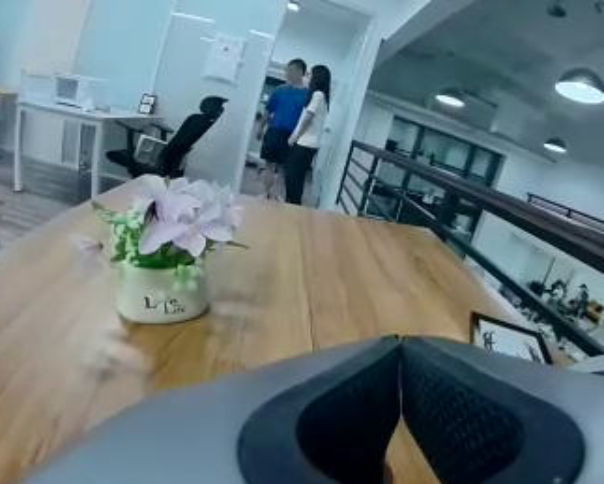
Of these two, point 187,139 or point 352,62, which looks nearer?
point 187,139

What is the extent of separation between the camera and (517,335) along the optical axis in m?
0.42

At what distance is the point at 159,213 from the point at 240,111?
302.5 cm

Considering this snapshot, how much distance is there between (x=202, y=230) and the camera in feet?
1.02

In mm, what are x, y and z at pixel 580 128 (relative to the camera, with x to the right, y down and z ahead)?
(5261, -2170, 3399)

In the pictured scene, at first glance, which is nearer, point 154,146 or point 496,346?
point 496,346

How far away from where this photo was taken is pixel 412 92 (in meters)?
4.56

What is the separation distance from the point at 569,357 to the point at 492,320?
172mm

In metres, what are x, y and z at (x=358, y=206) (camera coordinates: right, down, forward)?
(0.551, -0.354, 2.786)

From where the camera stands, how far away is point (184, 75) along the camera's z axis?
2762 mm

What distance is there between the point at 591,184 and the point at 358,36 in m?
5.31

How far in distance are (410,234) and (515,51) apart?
176.16 inches

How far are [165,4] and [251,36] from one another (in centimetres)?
102.7

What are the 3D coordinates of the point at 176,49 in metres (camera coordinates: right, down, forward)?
(-1.447, -1.935, 2.644)

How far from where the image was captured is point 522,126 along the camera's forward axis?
13.176 feet

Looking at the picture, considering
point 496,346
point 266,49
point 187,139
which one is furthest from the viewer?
point 266,49

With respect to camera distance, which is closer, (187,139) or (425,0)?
(425,0)

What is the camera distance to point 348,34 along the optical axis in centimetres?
331.4

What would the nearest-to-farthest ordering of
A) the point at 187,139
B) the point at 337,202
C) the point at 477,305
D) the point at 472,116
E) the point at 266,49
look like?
the point at 477,305
the point at 187,139
the point at 266,49
the point at 337,202
the point at 472,116

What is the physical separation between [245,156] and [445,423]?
330.5 centimetres

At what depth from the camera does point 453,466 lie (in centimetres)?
6.7

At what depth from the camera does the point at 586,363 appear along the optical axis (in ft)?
0.48

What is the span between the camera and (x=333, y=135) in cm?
326.1
